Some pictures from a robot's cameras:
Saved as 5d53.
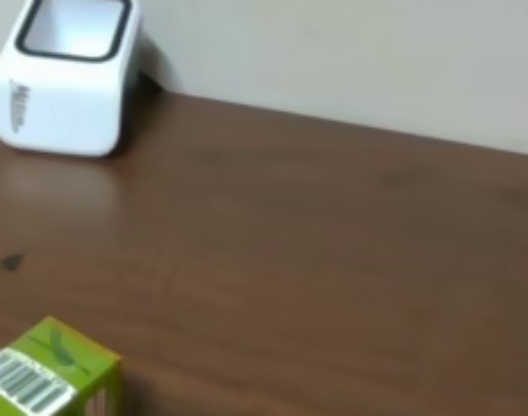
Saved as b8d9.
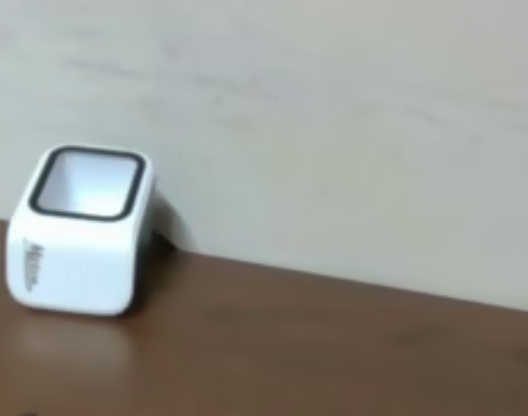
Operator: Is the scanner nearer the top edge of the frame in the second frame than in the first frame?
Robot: no
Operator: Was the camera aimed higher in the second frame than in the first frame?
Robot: yes
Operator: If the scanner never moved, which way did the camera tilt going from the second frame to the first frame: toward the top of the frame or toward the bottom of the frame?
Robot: toward the bottom of the frame
